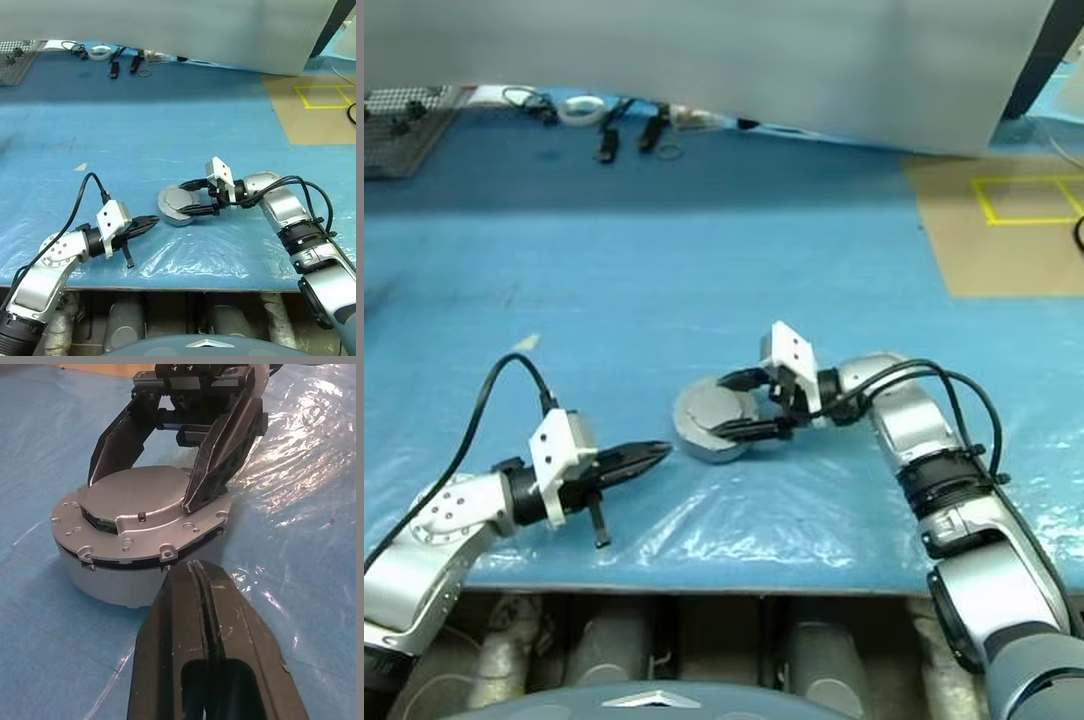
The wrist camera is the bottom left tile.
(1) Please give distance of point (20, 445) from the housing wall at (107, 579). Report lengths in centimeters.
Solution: That's roughly 24.0 centimeters.
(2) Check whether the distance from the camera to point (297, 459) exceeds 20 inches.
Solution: No
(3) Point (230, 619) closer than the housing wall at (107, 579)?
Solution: Yes
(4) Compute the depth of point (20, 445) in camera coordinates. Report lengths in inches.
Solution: I'd estimate 11.5 inches.
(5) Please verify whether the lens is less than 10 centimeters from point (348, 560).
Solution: No
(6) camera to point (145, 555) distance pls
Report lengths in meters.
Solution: It's roughly 0.119 meters from the lens.
